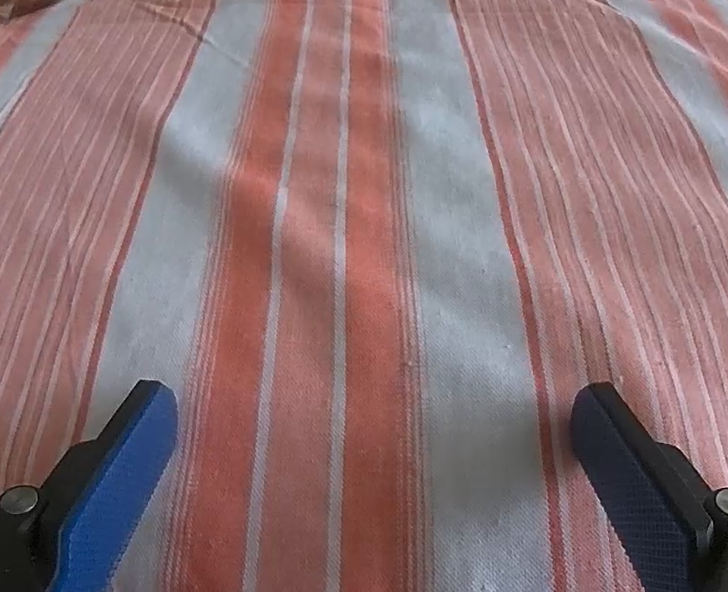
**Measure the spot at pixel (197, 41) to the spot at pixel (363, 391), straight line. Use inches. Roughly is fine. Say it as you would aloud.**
seven inches

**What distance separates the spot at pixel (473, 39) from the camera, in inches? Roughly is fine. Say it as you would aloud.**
eight inches

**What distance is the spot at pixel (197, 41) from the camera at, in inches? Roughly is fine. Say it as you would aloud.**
eight inches

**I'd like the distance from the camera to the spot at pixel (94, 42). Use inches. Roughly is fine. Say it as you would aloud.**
eight inches

